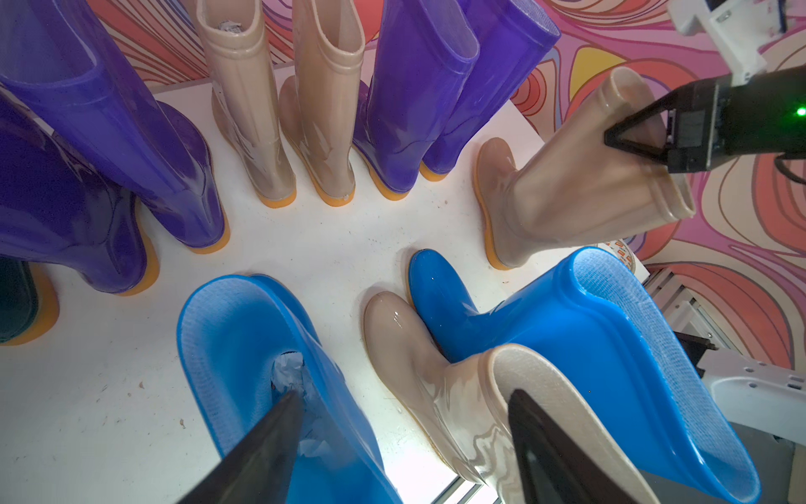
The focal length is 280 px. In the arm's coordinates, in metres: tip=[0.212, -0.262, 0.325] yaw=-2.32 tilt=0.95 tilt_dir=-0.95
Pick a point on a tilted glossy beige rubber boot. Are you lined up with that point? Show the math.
Tilted glossy beige rubber boot: at (567, 192)
Going straight down, the gripper lands at: (342, 398)
Offset right in the image ≈ 0.254 m
Offset up in the image ≈ 0.223 m
Image right, in the arm's axes = (cos(yaw), sin(yaw)) = (cos(-2.32), sin(-2.32)) = (-0.681, -0.732)
Image up, in the arm's axes = (-sin(yaw), cos(yaw)) = (0.732, -0.681)
Move = offset right × image right + offset up × image up = 0.254 × (-0.681, -0.732) + 0.223 × (0.732, -0.681) = (-0.010, -0.338) m
Goal = tip + move = (0.212, -0.262) + (-0.010, -0.338) = (0.202, -0.600) m
Length of the move = √((-0.010)² + (-0.338)²) = 0.338 m
Lined up (within 0.02 m)? 0.338 ≥ 0.02, so no
